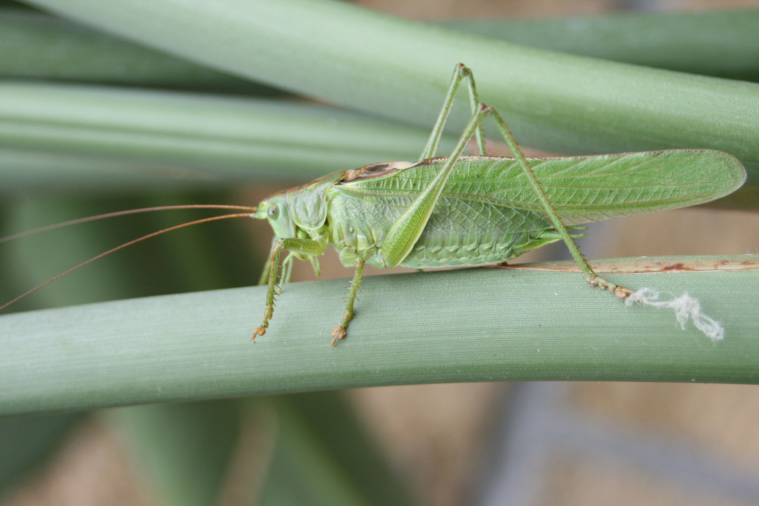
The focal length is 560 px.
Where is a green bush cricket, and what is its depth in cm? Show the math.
Position in the image: (479, 204)
Edges: (274, 231), (740, 166)
Span in pixels = √((740 - 274)² + (231 - 166)²) = 471 px
Real span ≈ 5.0 cm
Distance from the camera = focal length · real span / span in pixels = 560 · 5.0 / 471 = 5.9 cm
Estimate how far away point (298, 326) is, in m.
0.047
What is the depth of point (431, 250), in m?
0.063
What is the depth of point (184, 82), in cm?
7.1
